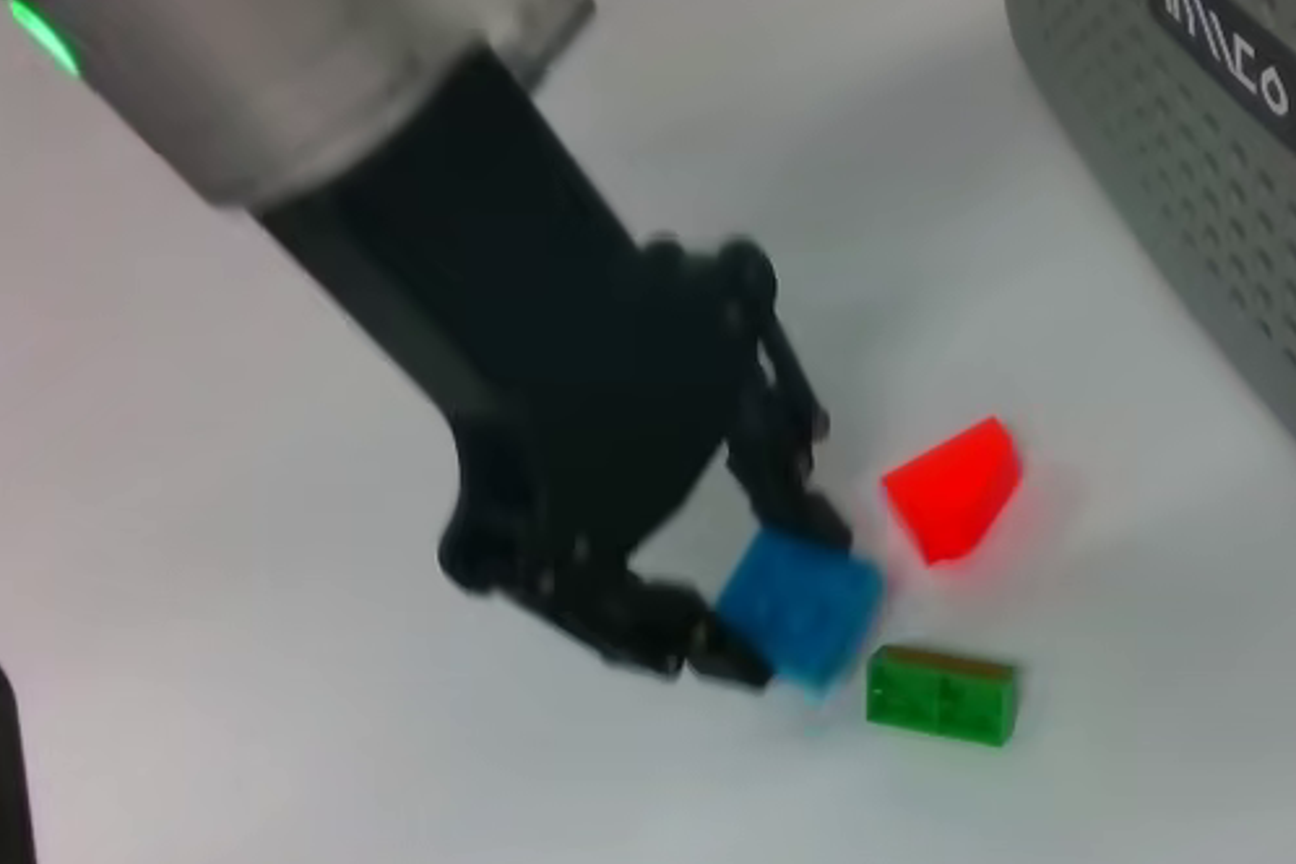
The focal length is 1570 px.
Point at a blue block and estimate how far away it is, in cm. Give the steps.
Location: (805, 610)
Edge pixels: (735, 569), (865, 641)
Span in the image = √((865 − 735)² + (641 − 569)²) = 149 px
Actual span ≈ 3.3 cm
Distance from the camera = focal length × actual span / span in the image = 1570 × 3.3 / 149 = 34.8 cm
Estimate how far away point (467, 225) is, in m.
0.241
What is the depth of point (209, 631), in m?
0.419
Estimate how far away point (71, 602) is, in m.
0.437
